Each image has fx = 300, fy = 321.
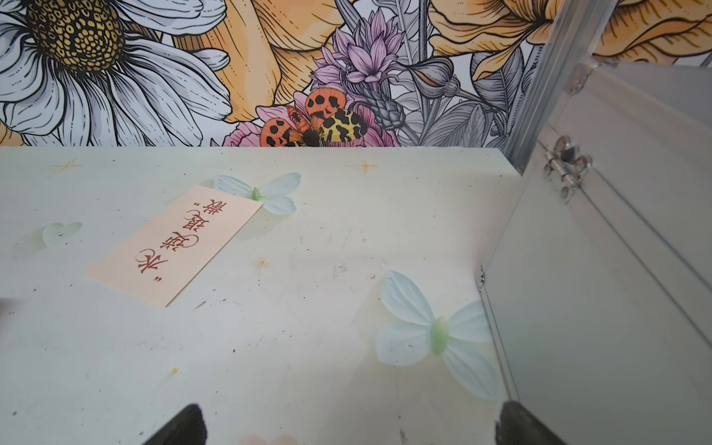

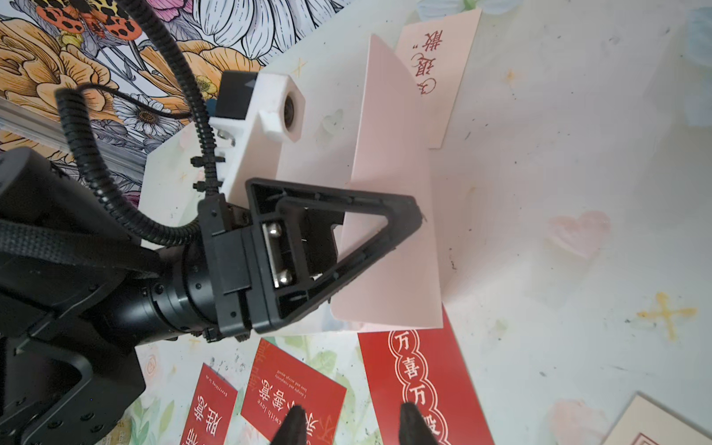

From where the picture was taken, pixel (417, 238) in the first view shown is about twelve inches away.
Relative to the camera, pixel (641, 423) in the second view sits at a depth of seven inches.
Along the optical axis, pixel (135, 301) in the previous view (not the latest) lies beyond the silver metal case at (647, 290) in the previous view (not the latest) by five inches.
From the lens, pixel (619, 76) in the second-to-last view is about five inches away.
